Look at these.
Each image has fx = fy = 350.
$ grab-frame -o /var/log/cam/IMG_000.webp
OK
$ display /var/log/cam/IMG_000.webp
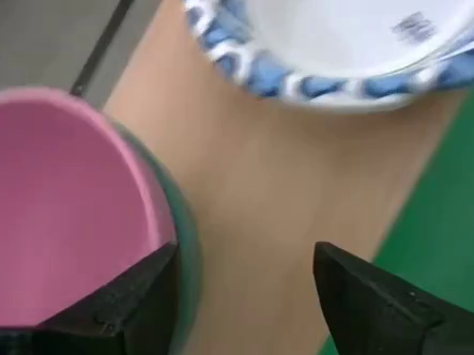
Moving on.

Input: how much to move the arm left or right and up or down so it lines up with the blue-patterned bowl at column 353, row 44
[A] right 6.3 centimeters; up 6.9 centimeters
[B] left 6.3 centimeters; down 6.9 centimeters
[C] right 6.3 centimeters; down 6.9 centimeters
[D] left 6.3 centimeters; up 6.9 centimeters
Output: [A]
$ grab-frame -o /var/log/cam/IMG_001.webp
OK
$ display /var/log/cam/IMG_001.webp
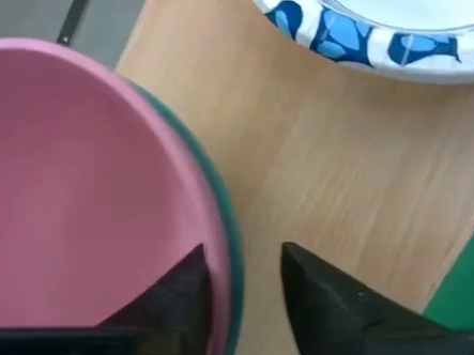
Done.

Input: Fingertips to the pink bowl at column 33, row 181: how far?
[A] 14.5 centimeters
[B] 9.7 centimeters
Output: [B]
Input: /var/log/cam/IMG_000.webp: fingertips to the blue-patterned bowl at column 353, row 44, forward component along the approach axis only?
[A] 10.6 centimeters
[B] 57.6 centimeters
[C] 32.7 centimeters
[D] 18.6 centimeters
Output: [A]
